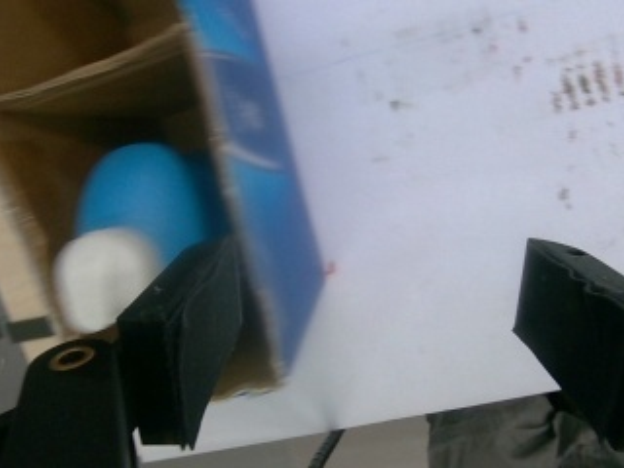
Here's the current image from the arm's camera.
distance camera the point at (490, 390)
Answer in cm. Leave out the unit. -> 34.8
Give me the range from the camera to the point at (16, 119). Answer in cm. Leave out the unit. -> 19.5
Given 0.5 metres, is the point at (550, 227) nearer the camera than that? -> Yes.
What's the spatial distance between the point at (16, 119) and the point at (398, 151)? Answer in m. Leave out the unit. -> 0.233
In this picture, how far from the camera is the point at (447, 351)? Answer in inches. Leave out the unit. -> 13.6
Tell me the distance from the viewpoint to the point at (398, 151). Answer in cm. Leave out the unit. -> 31.7
